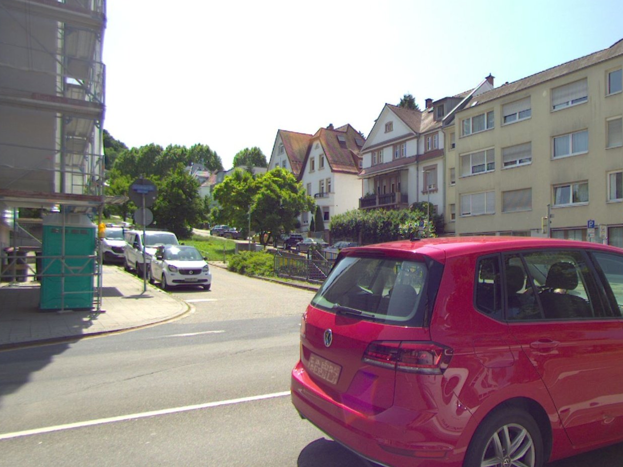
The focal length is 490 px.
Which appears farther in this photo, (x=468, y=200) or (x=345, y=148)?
(x=345, y=148)

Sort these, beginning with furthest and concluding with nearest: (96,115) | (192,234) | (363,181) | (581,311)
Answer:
(363,181) → (192,234) → (96,115) → (581,311)

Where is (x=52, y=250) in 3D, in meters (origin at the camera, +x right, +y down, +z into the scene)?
(-6.04, 0.40, 12.10)

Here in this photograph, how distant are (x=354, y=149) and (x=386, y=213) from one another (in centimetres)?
2259

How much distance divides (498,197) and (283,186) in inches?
602

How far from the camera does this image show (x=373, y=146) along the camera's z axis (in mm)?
51489

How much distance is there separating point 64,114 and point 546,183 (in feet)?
91.1

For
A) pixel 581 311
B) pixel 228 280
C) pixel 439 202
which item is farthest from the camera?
pixel 439 202

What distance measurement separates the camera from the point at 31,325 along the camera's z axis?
9.63 metres

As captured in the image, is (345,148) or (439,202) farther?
(345,148)

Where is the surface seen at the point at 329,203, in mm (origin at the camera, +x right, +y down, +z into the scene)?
(2229, -3452, 58753)

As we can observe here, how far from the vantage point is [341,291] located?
3787mm

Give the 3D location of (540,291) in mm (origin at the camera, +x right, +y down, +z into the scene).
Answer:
(1627, 396, 3379)

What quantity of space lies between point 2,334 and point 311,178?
5574 cm

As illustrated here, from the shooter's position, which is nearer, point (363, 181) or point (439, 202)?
point (439, 202)

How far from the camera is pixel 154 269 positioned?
18625 millimetres

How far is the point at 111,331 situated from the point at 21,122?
17.8ft

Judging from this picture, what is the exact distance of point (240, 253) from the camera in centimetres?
2735

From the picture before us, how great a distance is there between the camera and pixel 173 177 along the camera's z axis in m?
47.9

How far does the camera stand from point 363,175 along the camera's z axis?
5281 cm

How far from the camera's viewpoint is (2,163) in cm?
1121

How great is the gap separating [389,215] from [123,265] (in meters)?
22.6

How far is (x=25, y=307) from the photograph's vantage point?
40.1 feet
